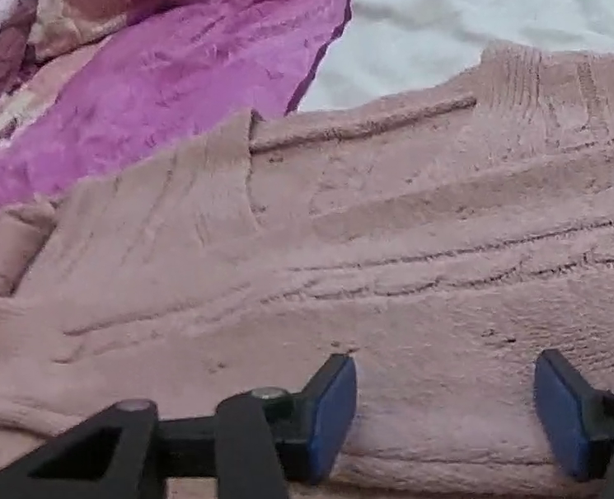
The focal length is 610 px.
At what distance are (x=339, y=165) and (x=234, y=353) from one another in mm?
126

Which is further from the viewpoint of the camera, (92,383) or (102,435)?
(92,383)

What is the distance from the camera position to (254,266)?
9.88 inches

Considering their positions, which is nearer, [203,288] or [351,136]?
[203,288]

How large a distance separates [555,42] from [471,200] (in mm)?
132

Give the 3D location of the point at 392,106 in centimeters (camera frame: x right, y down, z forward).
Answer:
(4.4, -7.5, 31.4)

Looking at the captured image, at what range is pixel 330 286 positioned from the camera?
213mm

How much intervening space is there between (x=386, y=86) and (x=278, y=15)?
0.229 metres

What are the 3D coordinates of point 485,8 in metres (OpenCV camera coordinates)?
(0.109, -0.154, 0.356)

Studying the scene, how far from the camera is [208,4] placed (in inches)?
25.68

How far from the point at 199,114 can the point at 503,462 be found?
1.159ft

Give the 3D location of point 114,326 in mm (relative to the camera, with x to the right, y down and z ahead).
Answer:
(-90, 35, 273)

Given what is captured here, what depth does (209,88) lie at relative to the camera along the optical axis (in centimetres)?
46.2

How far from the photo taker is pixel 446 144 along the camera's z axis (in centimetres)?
27.2

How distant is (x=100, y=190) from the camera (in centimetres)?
38.6

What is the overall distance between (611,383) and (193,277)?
0.184 m

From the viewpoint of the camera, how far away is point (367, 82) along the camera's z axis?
354mm

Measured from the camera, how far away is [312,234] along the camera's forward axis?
250 millimetres

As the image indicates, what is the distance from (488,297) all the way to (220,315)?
4.02 inches

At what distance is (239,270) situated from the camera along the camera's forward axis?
0.834 feet

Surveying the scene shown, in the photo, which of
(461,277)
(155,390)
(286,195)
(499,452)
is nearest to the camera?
(499,452)

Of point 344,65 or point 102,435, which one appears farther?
point 344,65

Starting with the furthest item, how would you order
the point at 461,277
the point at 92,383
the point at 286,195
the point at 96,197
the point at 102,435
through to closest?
the point at 96,197 > the point at 286,195 > the point at 92,383 > the point at 461,277 > the point at 102,435
